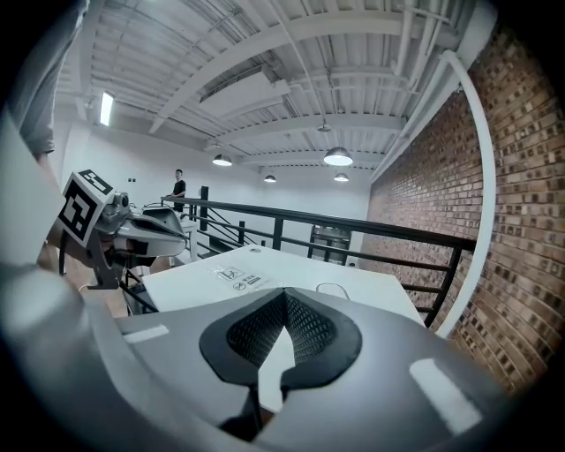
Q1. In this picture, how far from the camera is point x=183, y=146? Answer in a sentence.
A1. Point x=183, y=146 sits 310.3 centimeters from the camera.

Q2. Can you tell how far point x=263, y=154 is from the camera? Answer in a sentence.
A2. The camera sees point x=263, y=154 at a depth of 496.9 centimeters.

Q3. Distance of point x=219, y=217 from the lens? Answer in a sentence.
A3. The range from the camera to point x=219, y=217 is 421.0 centimeters.

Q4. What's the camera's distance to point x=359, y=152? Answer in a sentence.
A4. The camera is separated from point x=359, y=152 by 364.1 centimeters.

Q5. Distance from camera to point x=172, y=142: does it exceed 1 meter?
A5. Yes

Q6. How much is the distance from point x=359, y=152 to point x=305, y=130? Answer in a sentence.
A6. As the crow flies, point x=359, y=152 to point x=305, y=130 is 227.4 centimeters.

